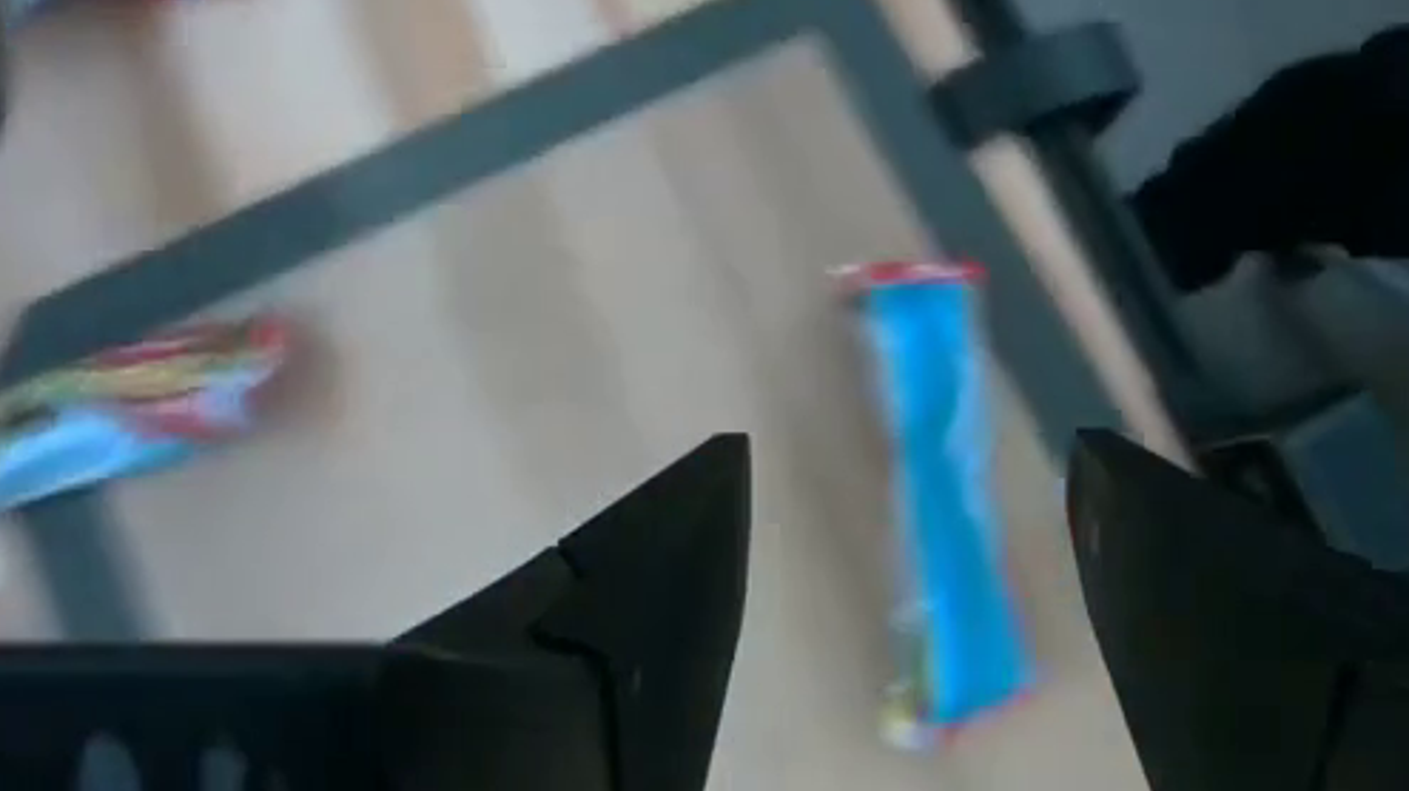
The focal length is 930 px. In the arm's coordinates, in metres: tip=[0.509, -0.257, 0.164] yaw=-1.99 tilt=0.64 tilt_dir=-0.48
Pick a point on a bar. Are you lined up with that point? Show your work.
Bar: pixel (943, 493)
Spot straight below the gripper: (849, 546)
Offset right in the picture: about 0.023 m
Offset up in the picture: about 0.011 m
Picture right, in the arm's axes = (cos(yaw), sin(yaw)) = (cos(-1.99), sin(-1.99)) = (-0.407, -0.913)
Picture up, in the arm's axes = (-sin(yaw), cos(yaw)) = (0.913, -0.407)
Move = offset right * picture right + offset up * picture up = 0.023 * (-0.407, -0.913) + 0.011 * (0.913, -0.407) = (0.001, -0.025) m
Target = tip + move = (0.509, -0.257) + (0.001, -0.025) = (0.510, -0.282) m
Length of the move = sqrt(0.001^2 + (-0.025)^2) = 0.025 m
Lined up (within 0.02 m)? 0.025 >= 0.02, so no
